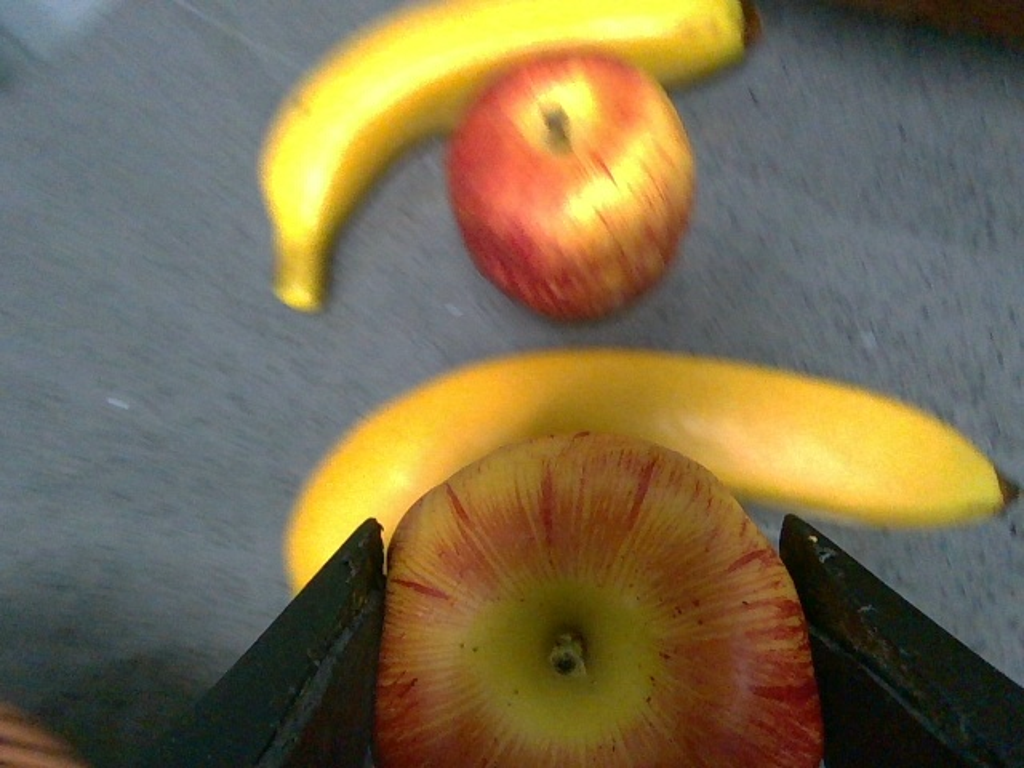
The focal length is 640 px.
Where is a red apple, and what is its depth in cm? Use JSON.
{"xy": [570, 159], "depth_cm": 16.0}
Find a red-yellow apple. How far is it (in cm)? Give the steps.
Pixel: (592, 608)
Endpoints: (386, 600), (797, 600)
Size in pixels = 797 - 386 = 411 px
Actual size: about 5.0 cm
Distance = focal length * actual size / size in pixels = 640 * 5.0 / 411 = 7.8 cm
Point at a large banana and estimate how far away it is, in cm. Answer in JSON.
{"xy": [392, 87], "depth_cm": 22.6}
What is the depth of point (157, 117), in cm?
30.0
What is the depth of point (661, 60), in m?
0.217
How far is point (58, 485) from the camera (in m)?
0.229
